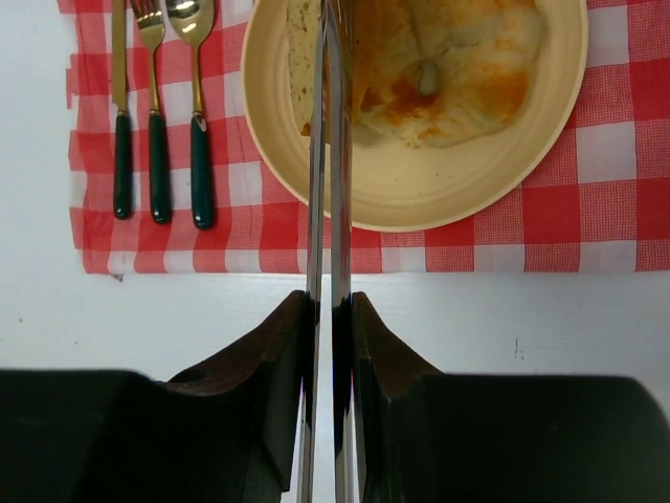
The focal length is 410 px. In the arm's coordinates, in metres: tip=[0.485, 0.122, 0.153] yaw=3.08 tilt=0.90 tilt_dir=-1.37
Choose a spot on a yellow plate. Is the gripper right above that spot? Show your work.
Yellow plate: at (408, 189)
Where the gripper would land: (395, 276)
Error right in the image ≈ 0.010 m
Error up in the image ≈ 0.055 m
Image right, in the arm's axes = (cos(yaw), sin(yaw)) = (cos(3.08), sin(3.08)) = (-0.998, 0.062)
Image up, in the arm's axes = (-sin(yaw), cos(yaw)) = (-0.062, -0.998)
Move = error right · image right + error up · image up = 0.010 · (-0.998, 0.062) + 0.055 · (-0.062, -0.998) = (-0.013, -0.054) m
New position = tip + move = (0.485, 0.122) + (-0.013, -0.054) = (0.472, 0.068) m
Distance to move = √((-0.013)² + (-0.054)²) = 0.056 m
Lined up (within 0.02 m)? 0.056 ≥ 0.02, so no
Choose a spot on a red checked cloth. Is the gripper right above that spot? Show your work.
Red checked cloth: at (589, 212)
Where the gripper would land: (395, 276)
Error right in the image ≈ 0.112 m
Error up in the image ≈ 0.038 m
Image right, in the arm's axes = (cos(yaw), sin(yaw)) = (cos(3.08), sin(3.08)) = (-0.998, 0.062)
Image up, in the arm's axes = (-sin(yaw), cos(yaw)) = (-0.062, -0.998)
Move = error right · image right + error up · image up = 0.112 · (-0.998, 0.062) + 0.038 · (-0.062, -0.998) = (-0.114, -0.031) m
New position = tip + move = (0.485, 0.122) + (-0.114, -0.031) = (0.371, 0.091) m
Distance to move = √((-0.114)² + (-0.031)²) = 0.118 m
Lined up (within 0.02 m)? 0.118 ≥ 0.02, so no
